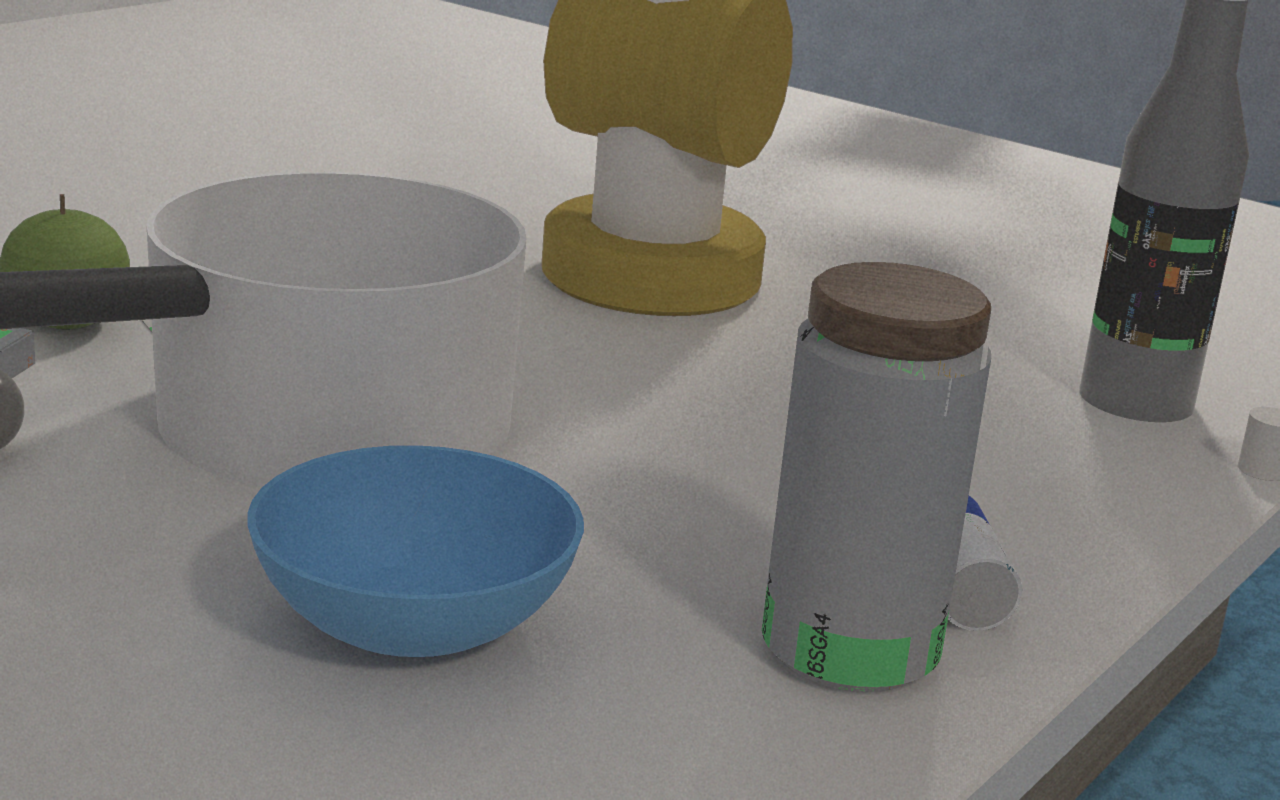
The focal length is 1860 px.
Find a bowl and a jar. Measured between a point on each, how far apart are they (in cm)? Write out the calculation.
Bowl: at (414, 545), depth ≈ 75.0 cm
Jar: at (876, 473), depth ≈ 65.2 cm
Offset across the image ≈ 17.7 cm
Depth offset = 75.0 - 65.2 = 9.8 cm
Distance = sqrt(offset across the image^2 + depth offset^2) = sqrt(17.7^2 + 9.8^2) = 20.2 cm
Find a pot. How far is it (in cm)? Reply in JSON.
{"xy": [308, 347], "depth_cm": 77.8}
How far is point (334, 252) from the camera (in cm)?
93.4
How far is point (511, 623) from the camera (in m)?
0.674
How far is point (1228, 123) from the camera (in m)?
0.905
